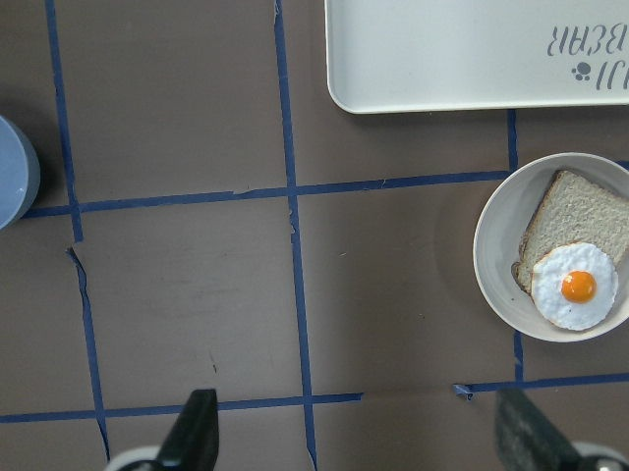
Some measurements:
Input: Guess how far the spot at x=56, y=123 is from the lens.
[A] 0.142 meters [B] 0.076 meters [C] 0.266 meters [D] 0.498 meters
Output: [D] 0.498 meters
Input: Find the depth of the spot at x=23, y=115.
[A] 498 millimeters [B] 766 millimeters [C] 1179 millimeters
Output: [A] 498 millimeters
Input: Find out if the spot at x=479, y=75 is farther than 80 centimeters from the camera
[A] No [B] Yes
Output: [A] No
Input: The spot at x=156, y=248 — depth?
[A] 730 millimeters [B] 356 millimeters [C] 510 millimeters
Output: [C] 510 millimeters
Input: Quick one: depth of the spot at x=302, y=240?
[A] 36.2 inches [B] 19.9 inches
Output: [B] 19.9 inches
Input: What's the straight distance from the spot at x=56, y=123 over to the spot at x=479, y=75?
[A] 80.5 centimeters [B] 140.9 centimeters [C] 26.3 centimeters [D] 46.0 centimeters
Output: [D] 46.0 centimeters
